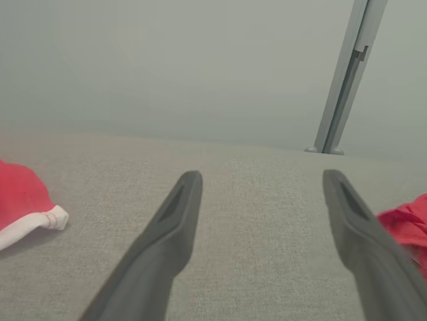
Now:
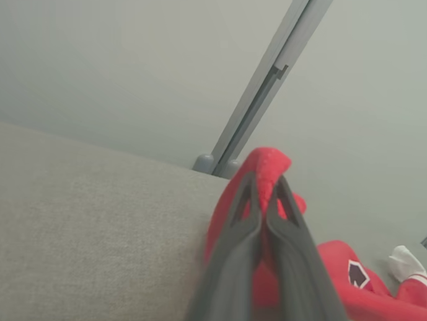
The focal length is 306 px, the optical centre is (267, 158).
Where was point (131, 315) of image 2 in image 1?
[293, 230]
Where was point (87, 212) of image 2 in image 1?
[243, 176]
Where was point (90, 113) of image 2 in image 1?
[213, 129]
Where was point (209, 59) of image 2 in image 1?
[296, 60]
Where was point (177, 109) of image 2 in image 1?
[279, 110]
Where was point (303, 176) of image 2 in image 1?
[408, 149]
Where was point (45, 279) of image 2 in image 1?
[232, 212]
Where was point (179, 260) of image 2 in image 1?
[316, 200]
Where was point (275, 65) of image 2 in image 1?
[355, 49]
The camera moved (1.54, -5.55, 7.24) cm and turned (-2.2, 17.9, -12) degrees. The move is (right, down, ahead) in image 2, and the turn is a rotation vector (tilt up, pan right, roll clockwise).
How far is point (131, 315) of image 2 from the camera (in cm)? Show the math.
Same point in image 1: (293, 230)
Lens distortion: small
Without the rotation = (293, 230) rotated by (2.2, -17.9, 12) degrees = (182, 213)
Parallax in y = 213 − 315 = -102 px
Pixels from centre = 213 − 158 = 55 px
Depth = (focal length × move down − pixels from centre × move ahead) / parallax = (306 × (-5.55) − 55 × 7.24) / (-102) = (-1698.3 − 398.2) / (-102) = -2096.5 / (-102) = 20.6 cm
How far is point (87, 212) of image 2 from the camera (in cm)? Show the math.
Same point in image 1: (243, 176)
Lens distortion: small
Without the rotation = (243, 176) rotated by (2.2, -17.9, 12) degrees = (139, 149)
Parallax in y = 149 − 212 = -63 px
Pixels from centre = 149 − 158 = -9 px
Depth = (focal length × move down − pixels from centre × move ahead) / parallax = (306 × (-5.55) − (-9) × 7.24) / (-63) = (-1698.3 − (-65.16)) / (-63) = -1633.14 / (-63) = 25.9 cm
